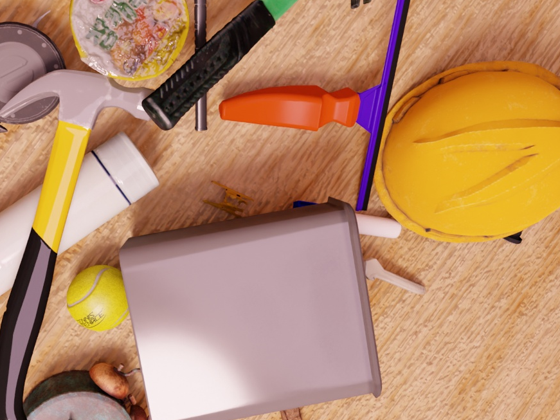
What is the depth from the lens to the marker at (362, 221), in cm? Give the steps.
Opposite edges: (293, 206), (401, 230)
Real size across the line of sight ~ 12.9 cm
Size in pixels = sqrt((401 - 293)**2 + (230 - 206)**2) = 111 px
Focal length ~ 590 px
Depth = focal length * real size / size in pixels = 590 * 12.9 / 111 = 68.6 cm
